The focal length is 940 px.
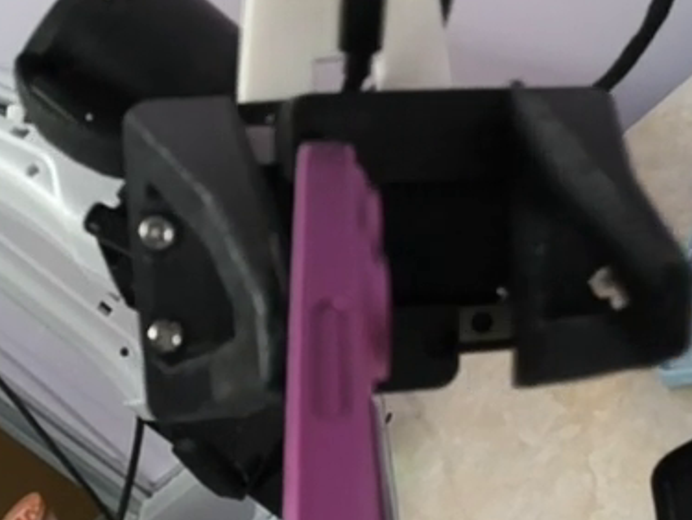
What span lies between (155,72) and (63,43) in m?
0.028

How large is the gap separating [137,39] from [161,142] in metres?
0.115

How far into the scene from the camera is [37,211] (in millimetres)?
361

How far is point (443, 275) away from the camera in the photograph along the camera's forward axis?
0.217 meters

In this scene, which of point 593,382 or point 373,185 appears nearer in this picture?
point 373,185

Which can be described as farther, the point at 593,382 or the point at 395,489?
the point at 395,489

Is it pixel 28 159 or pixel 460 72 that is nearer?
pixel 28 159

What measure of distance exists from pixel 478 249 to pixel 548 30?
0.529 meters

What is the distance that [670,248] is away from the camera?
0.153m

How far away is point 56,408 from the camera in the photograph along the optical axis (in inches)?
32.47

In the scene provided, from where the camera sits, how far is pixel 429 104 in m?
0.197

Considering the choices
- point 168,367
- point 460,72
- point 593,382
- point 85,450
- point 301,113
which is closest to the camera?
point 168,367

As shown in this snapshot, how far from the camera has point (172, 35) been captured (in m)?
0.271

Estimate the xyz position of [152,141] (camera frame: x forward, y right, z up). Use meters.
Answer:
(0.165, -0.034, 0.021)

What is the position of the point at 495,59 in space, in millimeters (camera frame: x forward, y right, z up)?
(710, 114, 153)

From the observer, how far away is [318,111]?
194 millimetres

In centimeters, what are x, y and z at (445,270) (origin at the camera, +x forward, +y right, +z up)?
(21.7, 2.3, -0.2)

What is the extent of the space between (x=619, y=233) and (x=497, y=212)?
0.176ft

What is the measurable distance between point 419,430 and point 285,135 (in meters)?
0.445

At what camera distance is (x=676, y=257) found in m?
0.150

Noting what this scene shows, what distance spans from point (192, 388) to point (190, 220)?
29 millimetres

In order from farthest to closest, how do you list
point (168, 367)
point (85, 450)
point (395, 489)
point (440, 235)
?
point (85, 450)
point (395, 489)
point (440, 235)
point (168, 367)

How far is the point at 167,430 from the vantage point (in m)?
0.533
